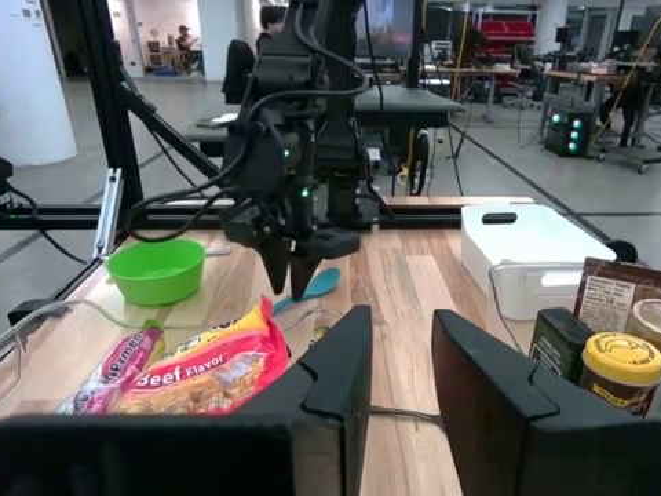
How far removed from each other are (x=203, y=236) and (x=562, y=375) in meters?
0.586

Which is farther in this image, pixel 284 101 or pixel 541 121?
pixel 541 121

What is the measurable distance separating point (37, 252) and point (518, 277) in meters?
3.197

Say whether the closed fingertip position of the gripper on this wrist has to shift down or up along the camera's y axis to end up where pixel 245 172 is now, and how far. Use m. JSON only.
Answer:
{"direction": "up", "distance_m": 0.092}

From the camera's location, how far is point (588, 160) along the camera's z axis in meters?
4.531

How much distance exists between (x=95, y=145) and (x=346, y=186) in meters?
4.629

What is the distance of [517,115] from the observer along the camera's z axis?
18.970 feet

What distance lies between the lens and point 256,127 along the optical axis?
0.425 meters

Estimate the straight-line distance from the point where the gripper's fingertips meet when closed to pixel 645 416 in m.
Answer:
0.297

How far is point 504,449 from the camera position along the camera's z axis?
0.210ft

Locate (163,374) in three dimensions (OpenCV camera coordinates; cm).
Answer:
(-10.3, 7.8, 28.5)

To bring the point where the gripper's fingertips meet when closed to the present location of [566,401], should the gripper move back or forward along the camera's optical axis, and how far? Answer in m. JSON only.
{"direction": "back", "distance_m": 0.049}

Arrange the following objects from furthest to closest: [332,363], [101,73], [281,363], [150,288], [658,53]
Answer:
[658,53], [101,73], [150,288], [281,363], [332,363]

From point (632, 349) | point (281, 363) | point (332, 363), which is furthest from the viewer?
point (632, 349)

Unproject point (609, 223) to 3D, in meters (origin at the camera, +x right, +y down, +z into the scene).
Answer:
(1.996, -0.173, 3.055)

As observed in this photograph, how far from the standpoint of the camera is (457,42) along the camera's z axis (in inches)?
184.04

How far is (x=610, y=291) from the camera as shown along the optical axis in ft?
1.301

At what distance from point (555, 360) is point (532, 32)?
18.379ft

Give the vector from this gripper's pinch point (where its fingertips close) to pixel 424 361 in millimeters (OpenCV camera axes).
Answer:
(82, 101, 359)

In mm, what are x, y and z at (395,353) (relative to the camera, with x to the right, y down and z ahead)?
(71, 114, 480)

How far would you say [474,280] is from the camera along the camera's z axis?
0.623 m

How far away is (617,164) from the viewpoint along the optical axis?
4420 millimetres

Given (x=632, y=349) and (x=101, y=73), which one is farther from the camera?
(x=101, y=73)

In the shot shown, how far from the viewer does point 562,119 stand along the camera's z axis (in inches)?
181.95

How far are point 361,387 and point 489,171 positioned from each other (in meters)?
4.387

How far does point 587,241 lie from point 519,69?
5.044m
